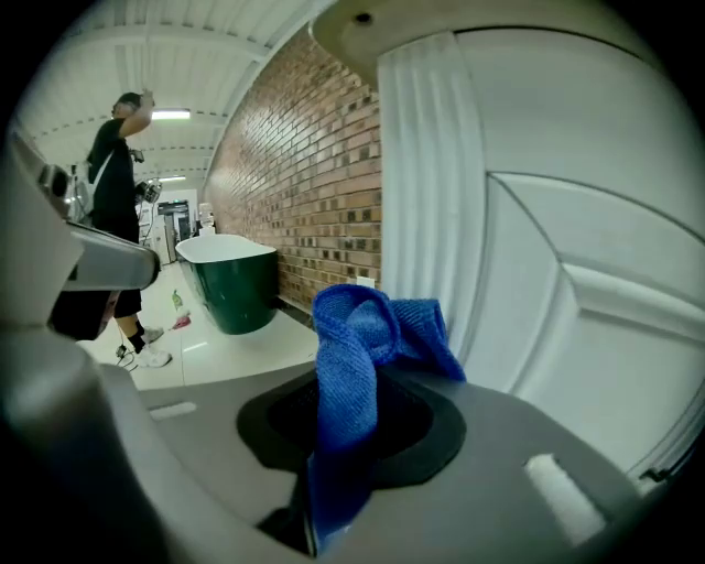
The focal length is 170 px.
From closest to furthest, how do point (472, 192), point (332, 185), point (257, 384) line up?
1. point (257, 384)
2. point (472, 192)
3. point (332, 185)

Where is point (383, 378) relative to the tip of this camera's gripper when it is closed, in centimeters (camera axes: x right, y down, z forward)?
(2.2, -0.2, -2.7)

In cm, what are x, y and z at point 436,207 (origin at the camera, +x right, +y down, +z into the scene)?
(24.5, -22.0, 45.1)

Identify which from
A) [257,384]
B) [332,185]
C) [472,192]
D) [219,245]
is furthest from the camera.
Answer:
[219,245]

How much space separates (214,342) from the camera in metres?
0.863

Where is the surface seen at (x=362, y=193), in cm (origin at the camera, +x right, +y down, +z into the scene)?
(2.9, -34.3, 61.0)

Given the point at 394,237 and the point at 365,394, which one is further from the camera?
the point at 394,237

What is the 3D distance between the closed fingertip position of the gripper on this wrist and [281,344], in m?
0.977

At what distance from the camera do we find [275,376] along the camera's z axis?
7.1 centimetres

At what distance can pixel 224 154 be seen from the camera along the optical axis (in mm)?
1858

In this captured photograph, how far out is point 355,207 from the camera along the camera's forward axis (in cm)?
65.1

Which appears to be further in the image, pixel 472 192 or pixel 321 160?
pixel 321 160

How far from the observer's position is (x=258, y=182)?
1170 millimetres

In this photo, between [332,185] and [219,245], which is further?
[219,245]

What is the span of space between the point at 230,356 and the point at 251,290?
41.0 cm

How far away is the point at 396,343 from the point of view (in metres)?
0.089

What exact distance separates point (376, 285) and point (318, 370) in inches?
24.14

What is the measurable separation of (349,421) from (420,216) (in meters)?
0.543

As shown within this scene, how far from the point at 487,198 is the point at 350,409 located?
0.539 m

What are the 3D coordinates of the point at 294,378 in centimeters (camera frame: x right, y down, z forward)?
(-3.0, 4.8, 7.2)

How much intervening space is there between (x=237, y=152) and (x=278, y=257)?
160.1cm

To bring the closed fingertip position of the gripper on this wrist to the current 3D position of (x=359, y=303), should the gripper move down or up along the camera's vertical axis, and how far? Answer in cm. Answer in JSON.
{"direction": "up", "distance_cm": 3.9}

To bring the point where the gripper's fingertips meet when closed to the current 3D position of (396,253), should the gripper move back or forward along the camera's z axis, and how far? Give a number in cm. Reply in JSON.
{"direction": "forward", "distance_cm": 47.1}

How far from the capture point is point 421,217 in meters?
0.488

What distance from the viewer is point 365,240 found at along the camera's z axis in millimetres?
663

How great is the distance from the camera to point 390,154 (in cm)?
48.9

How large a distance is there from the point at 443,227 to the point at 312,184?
0.671 meters
